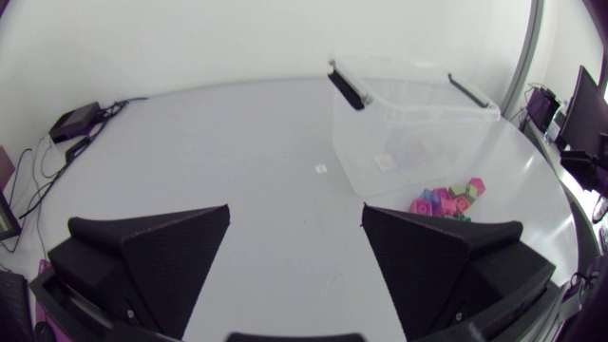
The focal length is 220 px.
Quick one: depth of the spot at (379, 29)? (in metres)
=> 0.571 m
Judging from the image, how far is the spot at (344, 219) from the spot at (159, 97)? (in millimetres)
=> 641 mm
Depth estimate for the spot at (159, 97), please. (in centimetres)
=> 57.4 cm
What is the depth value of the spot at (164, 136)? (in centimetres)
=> 43.1 cm
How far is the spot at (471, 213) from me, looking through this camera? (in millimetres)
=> 298 mm
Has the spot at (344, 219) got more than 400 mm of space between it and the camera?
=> No
